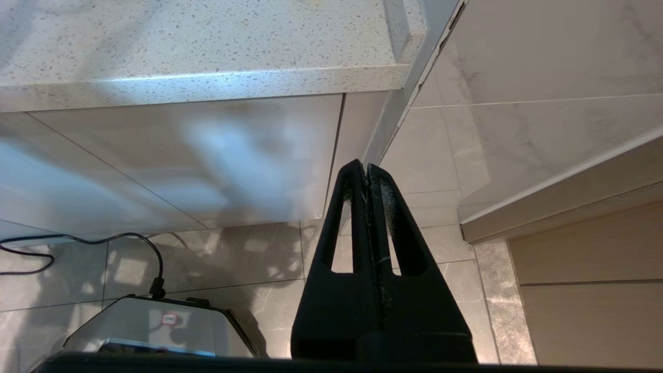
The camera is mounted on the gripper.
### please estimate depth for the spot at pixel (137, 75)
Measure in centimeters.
roughly 26.2 cm

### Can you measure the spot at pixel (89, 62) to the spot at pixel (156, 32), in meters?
roughly 0.056 m

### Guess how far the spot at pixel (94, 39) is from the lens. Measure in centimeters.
roughly 26.8 cm

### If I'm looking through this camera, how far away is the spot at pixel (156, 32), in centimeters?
roughly 27.7 cm

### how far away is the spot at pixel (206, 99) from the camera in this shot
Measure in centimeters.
roughly 30.7 cm

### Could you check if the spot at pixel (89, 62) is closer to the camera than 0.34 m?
yes

